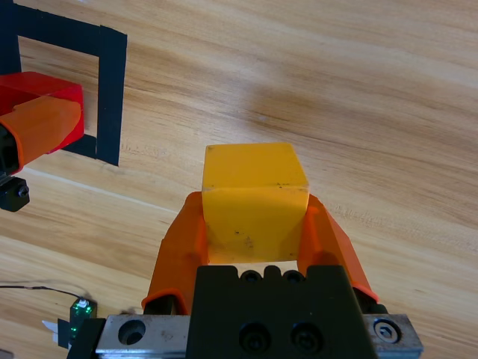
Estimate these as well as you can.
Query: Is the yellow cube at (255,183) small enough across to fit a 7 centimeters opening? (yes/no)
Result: yes
